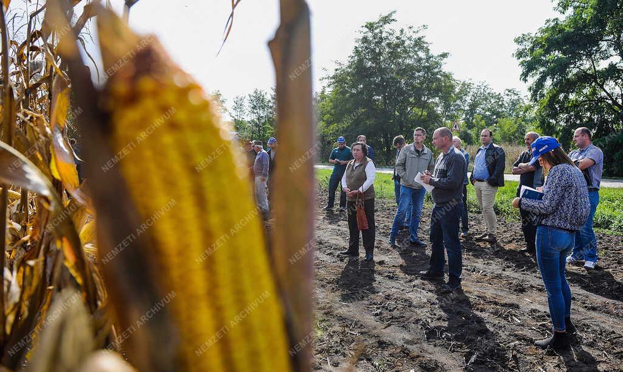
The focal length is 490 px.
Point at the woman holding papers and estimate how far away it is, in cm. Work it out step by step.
Location: (555, 229)
Edges: (553, 137), (557, 347)
Span in the image = √((557 - 553)² + (347 - 137)²) = 210 px
Physical span ≈ 187.9 cm
Depth = focal length · physical span / span in the image = 490 · 187.9 / 210 = 438.4 cm
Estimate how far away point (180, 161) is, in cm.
163.3
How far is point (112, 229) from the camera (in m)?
1.64
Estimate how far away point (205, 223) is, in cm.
163.4
